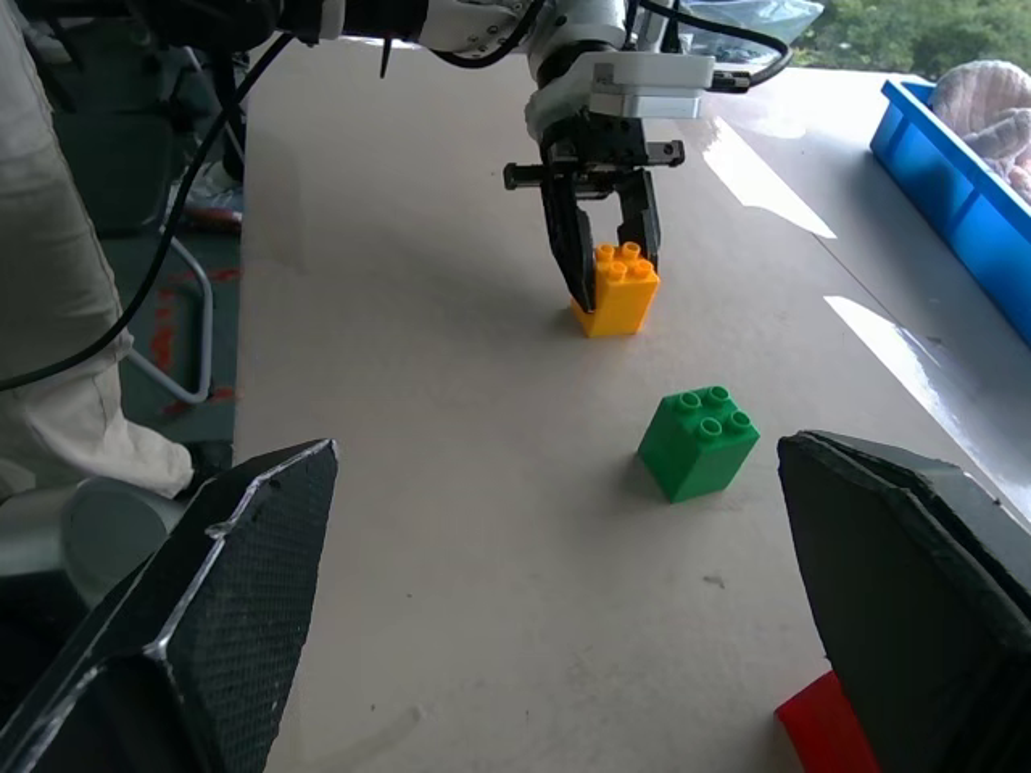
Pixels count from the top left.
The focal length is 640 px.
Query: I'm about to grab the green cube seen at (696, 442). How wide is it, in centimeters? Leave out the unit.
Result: 4.5
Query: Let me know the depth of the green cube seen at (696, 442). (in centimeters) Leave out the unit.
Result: 24.2
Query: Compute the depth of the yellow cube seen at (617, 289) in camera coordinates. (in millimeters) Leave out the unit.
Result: 306
